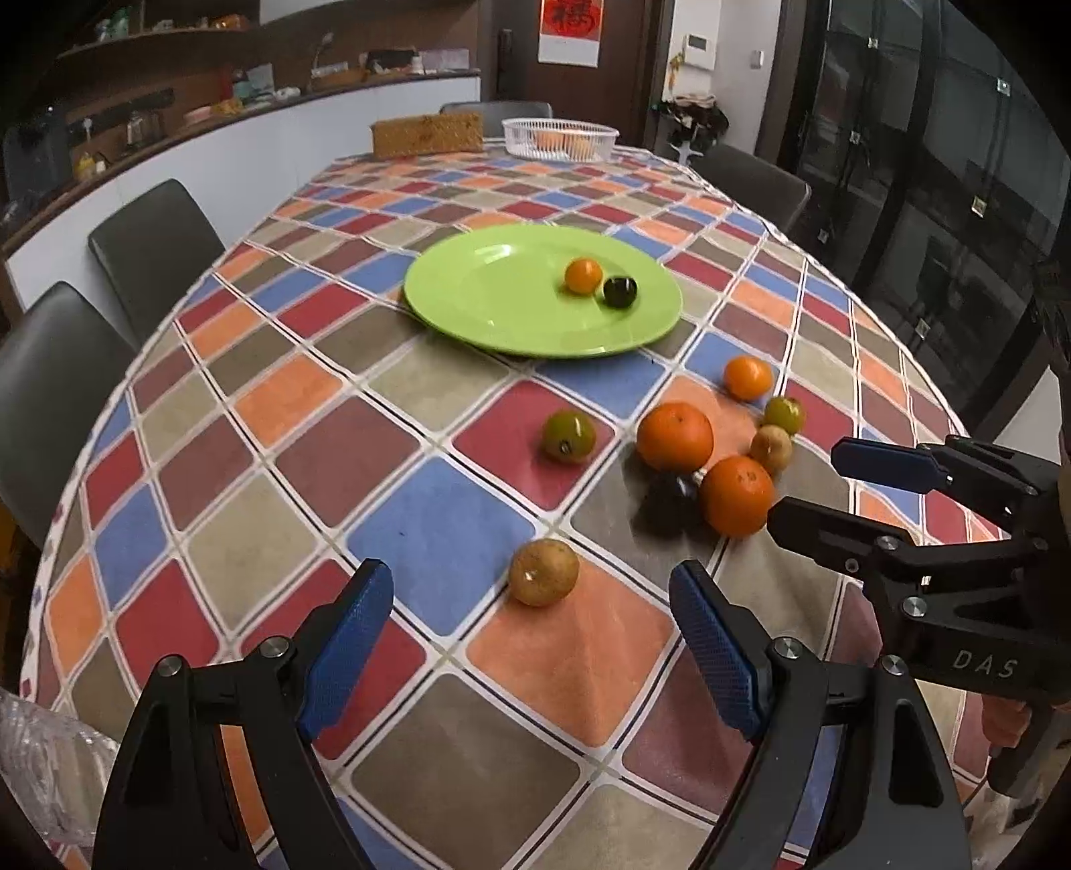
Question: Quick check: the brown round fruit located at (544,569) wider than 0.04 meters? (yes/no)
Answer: no

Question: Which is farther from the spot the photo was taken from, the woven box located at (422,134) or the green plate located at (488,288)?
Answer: the woven box

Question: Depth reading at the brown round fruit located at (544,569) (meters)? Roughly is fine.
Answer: 0.15 meters

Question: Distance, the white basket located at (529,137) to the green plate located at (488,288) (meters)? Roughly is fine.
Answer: 0.64 meters

